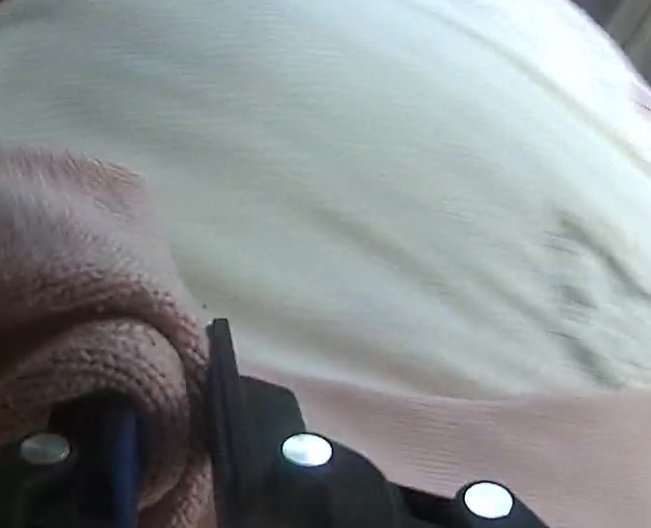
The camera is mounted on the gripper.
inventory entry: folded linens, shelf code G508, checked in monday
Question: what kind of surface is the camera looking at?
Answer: it's looking at a soft, slightly wrinkled spread of pale fabric.

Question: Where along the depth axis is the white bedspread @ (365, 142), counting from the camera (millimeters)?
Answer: 338mm

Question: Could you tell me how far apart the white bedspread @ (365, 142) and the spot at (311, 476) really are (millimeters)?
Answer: 283mm

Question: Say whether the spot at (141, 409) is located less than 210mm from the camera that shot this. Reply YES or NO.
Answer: YES

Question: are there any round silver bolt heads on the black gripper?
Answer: yes, there are shiny round silver bolt heads on it.

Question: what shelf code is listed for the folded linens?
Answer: the shelf code listed is G508.

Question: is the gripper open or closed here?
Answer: it's at least partly open, with a gap between its two black jaws.

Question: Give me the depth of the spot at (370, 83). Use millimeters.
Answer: 382mm

